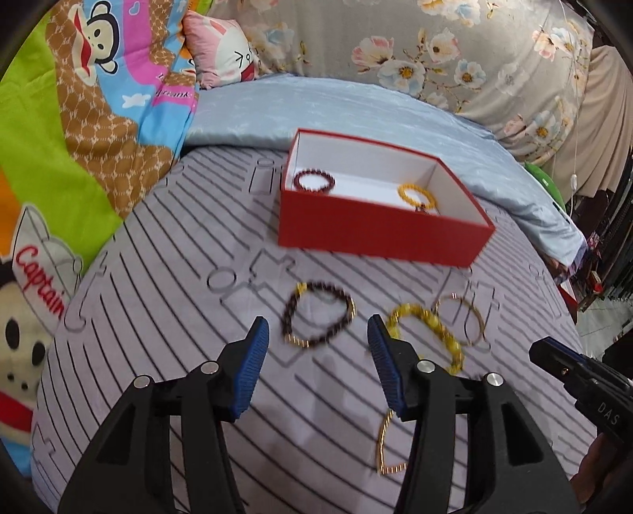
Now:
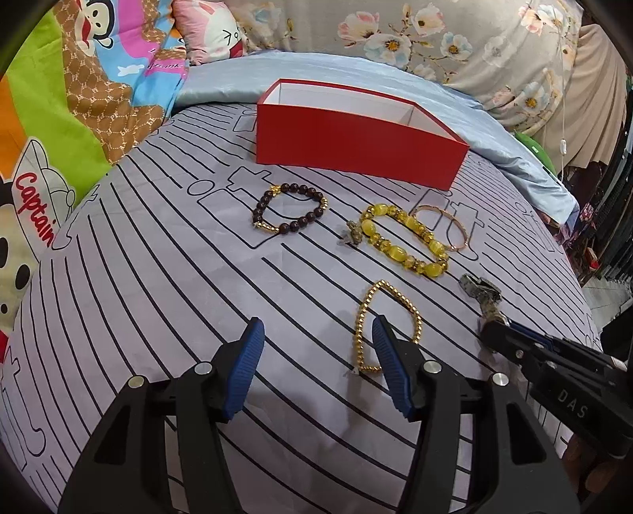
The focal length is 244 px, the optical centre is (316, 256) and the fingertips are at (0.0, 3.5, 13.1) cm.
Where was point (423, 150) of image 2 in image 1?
[450, 235]
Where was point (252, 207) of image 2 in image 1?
[279, 313]
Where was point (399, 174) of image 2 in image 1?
[423, 257]
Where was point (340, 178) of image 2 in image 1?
[365, 267]
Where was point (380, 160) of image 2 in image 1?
[406, 245]
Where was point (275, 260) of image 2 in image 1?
[307, 379]
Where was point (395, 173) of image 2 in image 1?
[418, 256]
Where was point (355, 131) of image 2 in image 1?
[386, 223]
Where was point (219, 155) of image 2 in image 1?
[236, 229]
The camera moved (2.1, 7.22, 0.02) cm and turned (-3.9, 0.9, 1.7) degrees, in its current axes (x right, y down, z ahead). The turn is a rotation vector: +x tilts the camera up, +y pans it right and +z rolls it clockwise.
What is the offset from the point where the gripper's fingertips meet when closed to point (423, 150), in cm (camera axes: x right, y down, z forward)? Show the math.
Same point in image 1: (450, 235)
Lens distortion: too large to triangulate
Depth: about 21.9 cm
Right of the camera: about 11.1 cm
Down from the camera: about -11.1 cm
Offset = (right, down, depth) - fingertips = (11.1, -11.1, 21.9) - (0.0, 3.5, 13.1) = (11.1, -14.6, 8.8) cm
Would the fingertips close on that exact spot? no
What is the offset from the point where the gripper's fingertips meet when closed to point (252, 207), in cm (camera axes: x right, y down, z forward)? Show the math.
Same point in image 1: (279, 313)
Lens distortion: small
With the camera's turn undone = (279, 313) rotated by (3.9, -0.9, -1.7) degrees = (277, 297)
Shift in y = 297 - 207 = 90 px
Pixels from centre = 297 - 256 = 41 px
Depth = (focal length * move down - pixels from centre * move ahead) / shift = (244 * 7.22 - 41 * 0.02) / 90 = (1761.68 - 0.82) / 90 = 1760.86 / 90 = 19.6 cm
Right of the camera: about -5.4 cm
Down from the camera: about -4.1 cm
Offset = (right, down, depth) - fingertips = (-5.4, -4.1, 19.6) - (0.0, 3.5, 13.1) = (-5.4, -7.6, 6.5) cm
Would the fingertips close on that exact spot? no
